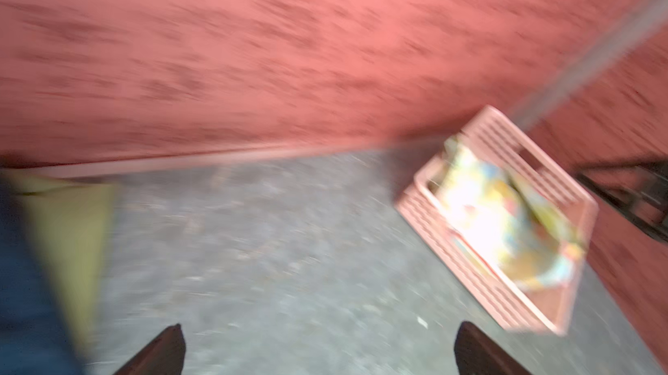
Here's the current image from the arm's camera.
**The olive-green skirt at pixel x=71, y=236: nearer than 0.5 metres to the end effector's fingertips? Return a boolean.**
True

